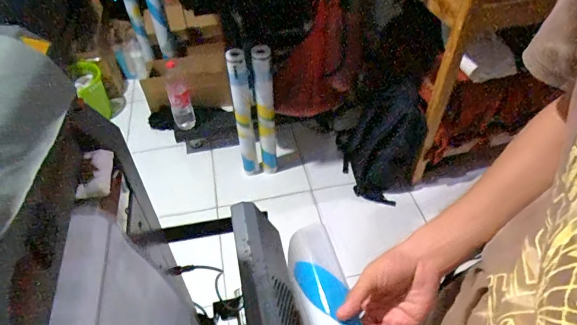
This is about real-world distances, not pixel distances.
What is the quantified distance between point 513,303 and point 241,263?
1.201 ft

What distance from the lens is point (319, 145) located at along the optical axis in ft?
5.698

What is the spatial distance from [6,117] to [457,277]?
51.1cm

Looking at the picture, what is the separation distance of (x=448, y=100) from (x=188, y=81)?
100.6cm

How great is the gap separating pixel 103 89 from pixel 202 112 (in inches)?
19.76

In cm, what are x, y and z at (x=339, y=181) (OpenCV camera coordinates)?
(21.2, 7.9, 161.1)

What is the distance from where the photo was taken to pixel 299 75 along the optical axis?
140.4cm

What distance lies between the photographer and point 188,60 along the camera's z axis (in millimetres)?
1578

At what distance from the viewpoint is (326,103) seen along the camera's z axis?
5.217 ft

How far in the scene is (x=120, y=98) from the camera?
1.885 metres

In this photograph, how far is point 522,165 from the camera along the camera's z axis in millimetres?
426

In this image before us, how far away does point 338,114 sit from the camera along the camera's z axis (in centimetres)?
168.3

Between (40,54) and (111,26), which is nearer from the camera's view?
(40,54)

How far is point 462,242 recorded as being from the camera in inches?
17.68

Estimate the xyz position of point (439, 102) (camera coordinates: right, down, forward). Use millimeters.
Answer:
(511, -203, 1308)

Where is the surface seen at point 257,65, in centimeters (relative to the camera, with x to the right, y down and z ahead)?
(-10.2, -31.9, 125.7)

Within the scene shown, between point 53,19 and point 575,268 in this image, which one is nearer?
point 575,268

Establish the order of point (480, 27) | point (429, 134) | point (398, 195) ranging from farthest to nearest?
point (398, 195) → point (429, 134) → point (480, 27)

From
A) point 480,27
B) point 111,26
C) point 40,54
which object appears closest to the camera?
point 40,54

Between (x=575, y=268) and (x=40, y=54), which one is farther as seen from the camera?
(x=40, y=54)

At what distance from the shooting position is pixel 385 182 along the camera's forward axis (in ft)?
4.990

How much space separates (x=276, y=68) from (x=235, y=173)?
1.690 ft

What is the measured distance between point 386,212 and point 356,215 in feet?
0.439
